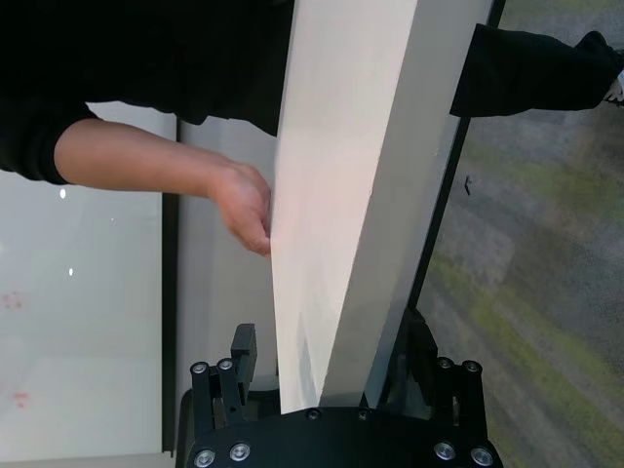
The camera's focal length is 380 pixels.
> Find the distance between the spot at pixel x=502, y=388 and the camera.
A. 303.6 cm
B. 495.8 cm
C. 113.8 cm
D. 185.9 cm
C
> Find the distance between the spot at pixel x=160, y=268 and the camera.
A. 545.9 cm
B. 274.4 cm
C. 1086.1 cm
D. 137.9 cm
D
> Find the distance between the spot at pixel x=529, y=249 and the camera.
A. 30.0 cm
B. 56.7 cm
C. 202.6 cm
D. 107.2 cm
D
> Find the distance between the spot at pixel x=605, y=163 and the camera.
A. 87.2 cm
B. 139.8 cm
A
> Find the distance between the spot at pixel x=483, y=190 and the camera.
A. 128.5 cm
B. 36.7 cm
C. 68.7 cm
A
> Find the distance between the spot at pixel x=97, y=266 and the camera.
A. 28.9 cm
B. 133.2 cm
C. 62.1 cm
B
